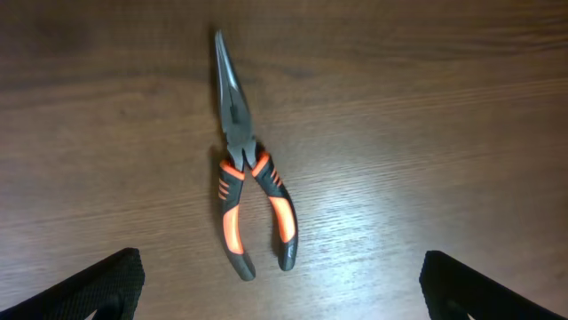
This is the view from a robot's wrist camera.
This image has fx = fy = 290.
1. Which way and how far, on each of its three axes, should the hand travel to reach the pliers at pixel (x=245, y=149) in centimeters?
left by 2.3, then up by 0.1, then forward by 9.5
